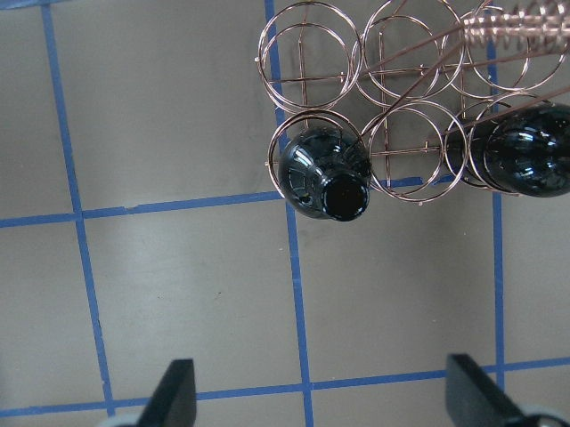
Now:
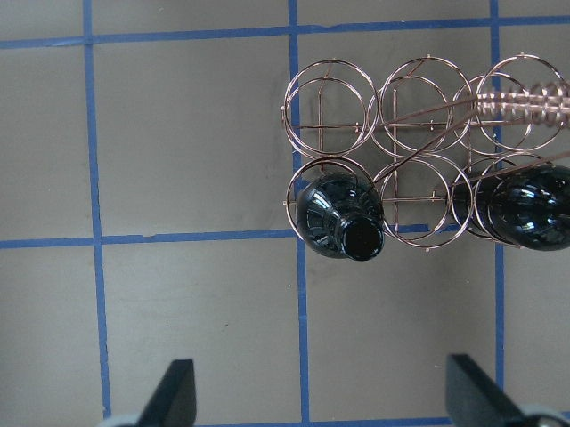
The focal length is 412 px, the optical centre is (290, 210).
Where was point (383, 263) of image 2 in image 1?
[376, 220]
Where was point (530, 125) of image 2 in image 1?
[527, 61]
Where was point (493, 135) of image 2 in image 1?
[488, 77]
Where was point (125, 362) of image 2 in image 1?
[119, 336]
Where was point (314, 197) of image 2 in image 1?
[296, 155]
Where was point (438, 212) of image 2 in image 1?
[432, 163]
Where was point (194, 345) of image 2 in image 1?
[188, 315]
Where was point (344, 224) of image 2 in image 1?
[324, 182]
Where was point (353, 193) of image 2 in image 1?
[337, 148]
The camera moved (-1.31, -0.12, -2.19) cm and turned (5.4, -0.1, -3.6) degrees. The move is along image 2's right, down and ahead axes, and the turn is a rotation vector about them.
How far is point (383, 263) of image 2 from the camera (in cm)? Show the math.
Match in image 1: (376, 220)
Lens distortion: small
Without the rotation = (376, 220) rotated by (-5.4, 0.1, 3.6) degrees = (375, 265)
Disparity in x = 375 - 383 = -8 px, too small to triangulate
Estimated depth: about 49.3 cm
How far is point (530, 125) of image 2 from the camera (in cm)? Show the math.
Match in image 1: (527, 61)
Lens distortion: small
Without the rotation = (527, 61) rotated by (-5.4, 0.1, 3.6) degrees = (529, 118)
Disparity in y = 118 - 125 = -7 px, too small to triangulate
Estimated depth: about 46.7 cm
